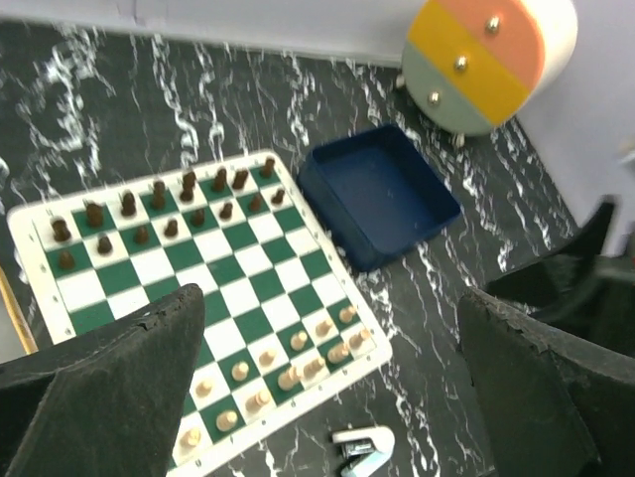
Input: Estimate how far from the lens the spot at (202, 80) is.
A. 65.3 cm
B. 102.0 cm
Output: A.
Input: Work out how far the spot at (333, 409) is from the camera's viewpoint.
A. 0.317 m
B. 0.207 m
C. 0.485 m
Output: C.
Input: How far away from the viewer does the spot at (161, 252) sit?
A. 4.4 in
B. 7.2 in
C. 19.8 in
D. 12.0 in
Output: C.
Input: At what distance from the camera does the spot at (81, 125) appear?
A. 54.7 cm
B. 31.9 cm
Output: A.
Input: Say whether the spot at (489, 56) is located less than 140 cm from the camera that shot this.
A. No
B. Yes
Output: B.
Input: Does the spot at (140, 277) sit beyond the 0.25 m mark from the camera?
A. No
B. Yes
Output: B.
